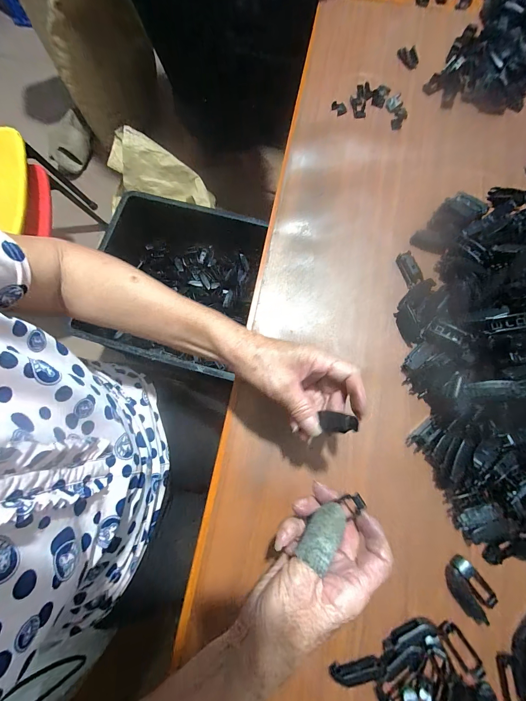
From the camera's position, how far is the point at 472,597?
0.309m

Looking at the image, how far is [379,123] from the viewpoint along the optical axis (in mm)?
473

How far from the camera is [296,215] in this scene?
0.431m

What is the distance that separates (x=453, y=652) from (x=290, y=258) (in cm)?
47.7

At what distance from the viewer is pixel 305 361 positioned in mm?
264

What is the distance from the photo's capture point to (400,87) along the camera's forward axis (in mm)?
488

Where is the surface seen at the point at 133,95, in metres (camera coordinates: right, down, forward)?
(-0.483, -0.951, 1.090)

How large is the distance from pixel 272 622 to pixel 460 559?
251mm

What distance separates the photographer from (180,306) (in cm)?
28.9

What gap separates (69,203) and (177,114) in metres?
0.610

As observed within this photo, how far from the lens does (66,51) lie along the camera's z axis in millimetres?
921

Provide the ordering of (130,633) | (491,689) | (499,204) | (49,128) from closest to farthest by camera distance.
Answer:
1. (491,689)
2. (499,204)
3. (130,633)
4. (49,128)

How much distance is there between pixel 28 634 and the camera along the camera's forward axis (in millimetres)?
218

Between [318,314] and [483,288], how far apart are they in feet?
0.650

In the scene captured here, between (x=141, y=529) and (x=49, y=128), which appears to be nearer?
(x=141, y=529)

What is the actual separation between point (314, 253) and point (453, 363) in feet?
0.742

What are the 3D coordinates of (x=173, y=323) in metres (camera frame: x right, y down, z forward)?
(-0.088, -0.027, 0.290)

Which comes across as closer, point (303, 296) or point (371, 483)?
point (371, 483)

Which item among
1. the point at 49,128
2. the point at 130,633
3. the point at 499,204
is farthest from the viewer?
the point at 49,128

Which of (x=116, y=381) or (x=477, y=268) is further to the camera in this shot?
(x=116, y=381)

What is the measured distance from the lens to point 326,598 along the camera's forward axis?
20.3 centimetres

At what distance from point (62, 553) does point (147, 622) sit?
0.500m

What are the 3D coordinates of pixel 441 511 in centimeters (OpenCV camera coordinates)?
(20.6, 18.6, 33.7)
